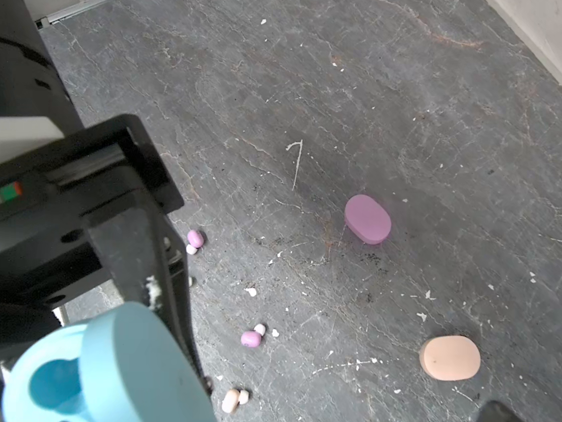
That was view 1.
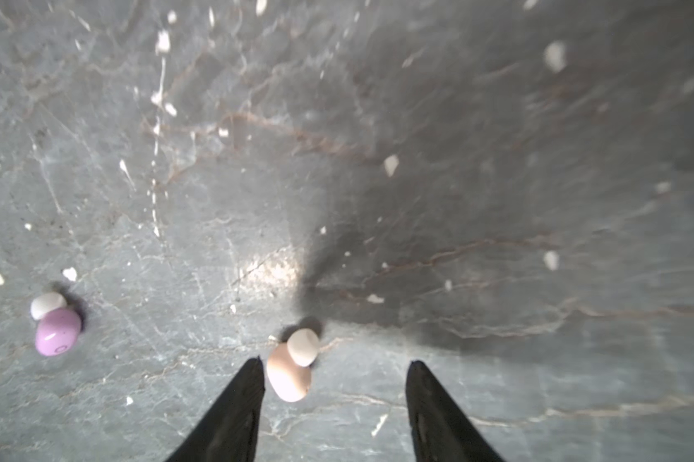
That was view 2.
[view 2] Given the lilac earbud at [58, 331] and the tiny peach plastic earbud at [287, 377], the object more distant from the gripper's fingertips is the lilac earbud.
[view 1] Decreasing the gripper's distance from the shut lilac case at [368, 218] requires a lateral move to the right.
